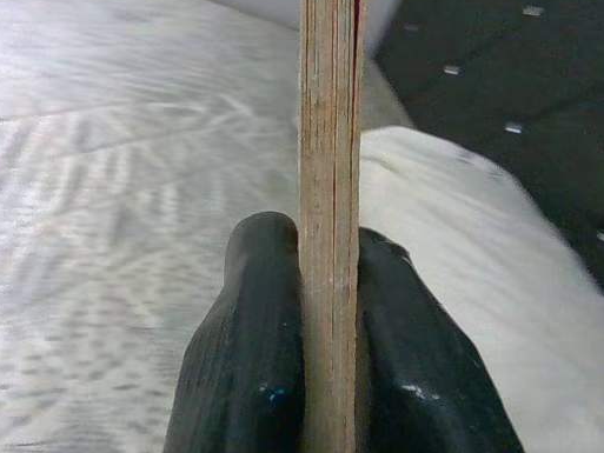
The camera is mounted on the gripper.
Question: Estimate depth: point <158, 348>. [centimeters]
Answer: ~48.8 centimeters

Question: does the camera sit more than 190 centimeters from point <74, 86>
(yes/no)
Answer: no

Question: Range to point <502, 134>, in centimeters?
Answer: ~94.7 centimeters

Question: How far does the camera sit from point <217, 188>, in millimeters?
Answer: ~721 millimeters

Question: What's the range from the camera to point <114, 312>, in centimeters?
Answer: ~49.7 centimeters

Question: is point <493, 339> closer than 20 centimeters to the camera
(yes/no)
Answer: no

